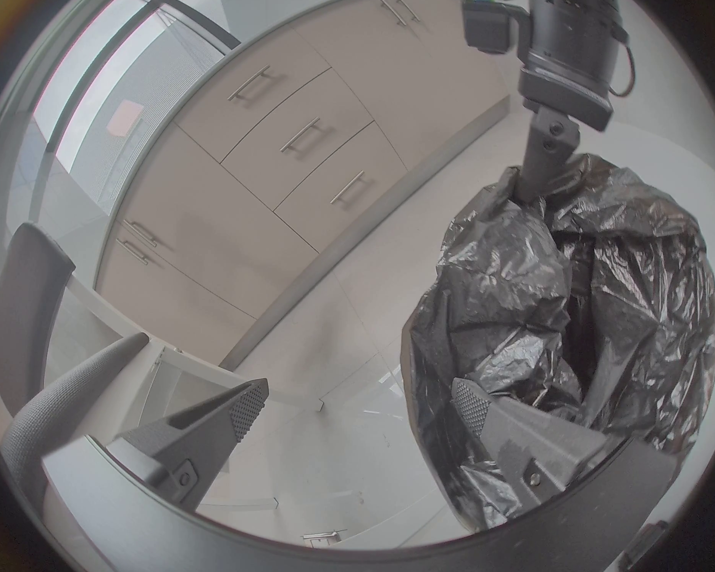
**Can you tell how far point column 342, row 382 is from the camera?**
0.472 meters

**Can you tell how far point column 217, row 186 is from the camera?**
0.481 meters

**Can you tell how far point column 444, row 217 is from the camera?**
0.577 meters

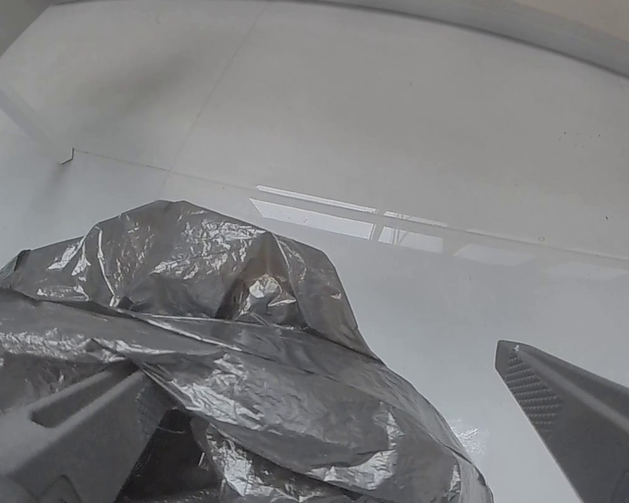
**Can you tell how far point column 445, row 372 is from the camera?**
0.346 meters

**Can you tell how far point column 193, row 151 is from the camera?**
0.455 meters

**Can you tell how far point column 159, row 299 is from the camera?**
0.098 meters

